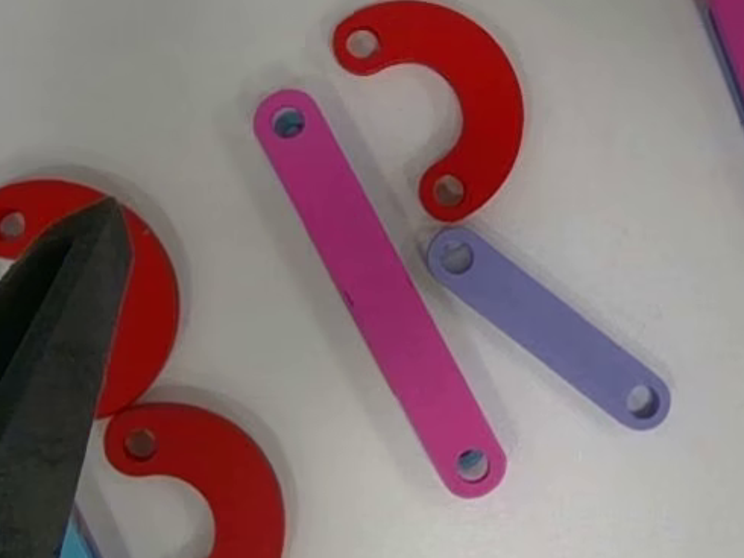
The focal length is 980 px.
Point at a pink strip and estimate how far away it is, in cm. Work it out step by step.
Location: (292, 129)
Opposite edges: (272, 94), (485, 492)
Size in pixels = sqrt((485 - 272)^2 + (492 - 94)^2) = 451 px
True size: about 13.1 cm
Depth = focal length * true size / size in pixels = 980 * 13.1 / 451 = 28.5 cm
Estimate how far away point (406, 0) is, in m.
0.293
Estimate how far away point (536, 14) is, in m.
0.301
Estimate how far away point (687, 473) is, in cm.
30.2
